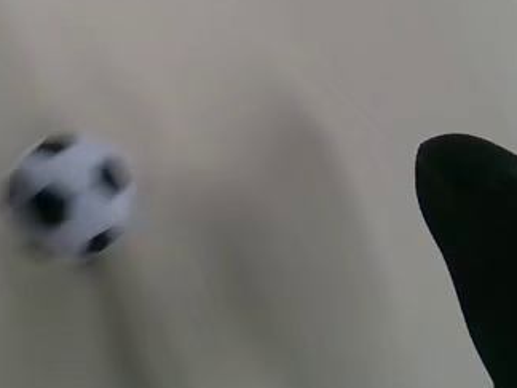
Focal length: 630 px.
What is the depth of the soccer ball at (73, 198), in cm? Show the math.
True span ≈ 2.2 cm
Endpoints: (39, 144), (106, 249)
Span in pixels = √((106 − 39)² + (249 − 144)²) = 125 px
Depth = focal length × true span ÷ span in pixels = 630 × 2.2 ÷ 125 = 11.1 cm
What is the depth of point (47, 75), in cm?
12.9
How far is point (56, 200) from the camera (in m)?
0.106
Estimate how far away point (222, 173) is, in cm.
12.3
